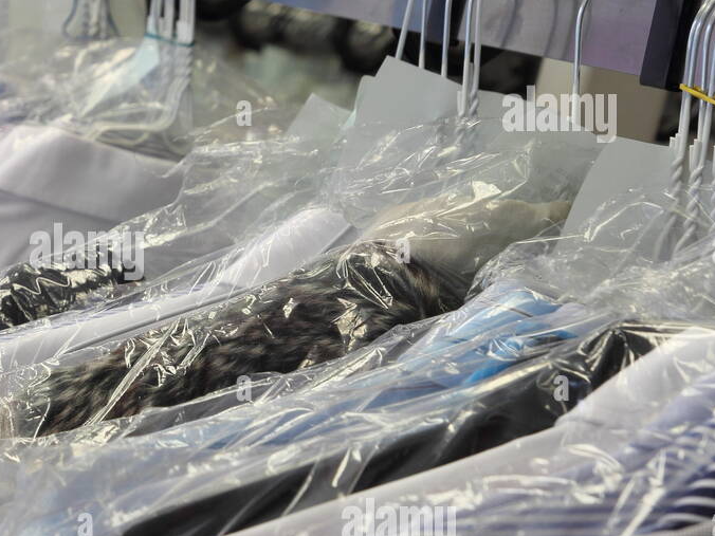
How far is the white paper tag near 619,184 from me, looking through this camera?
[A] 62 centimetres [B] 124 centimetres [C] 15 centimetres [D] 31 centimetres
B
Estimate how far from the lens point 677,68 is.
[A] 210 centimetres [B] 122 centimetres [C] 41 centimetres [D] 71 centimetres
B
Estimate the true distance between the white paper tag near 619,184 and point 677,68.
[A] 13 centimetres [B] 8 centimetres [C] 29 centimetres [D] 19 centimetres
B
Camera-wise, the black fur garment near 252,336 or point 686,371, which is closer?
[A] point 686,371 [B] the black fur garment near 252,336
A
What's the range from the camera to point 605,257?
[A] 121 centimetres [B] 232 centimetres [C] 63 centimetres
A
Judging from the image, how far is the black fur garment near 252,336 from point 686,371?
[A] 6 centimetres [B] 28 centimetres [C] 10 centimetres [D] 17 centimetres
B
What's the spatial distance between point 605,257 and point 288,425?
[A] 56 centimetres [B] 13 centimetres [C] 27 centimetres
C
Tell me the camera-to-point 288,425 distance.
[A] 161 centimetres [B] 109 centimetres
B
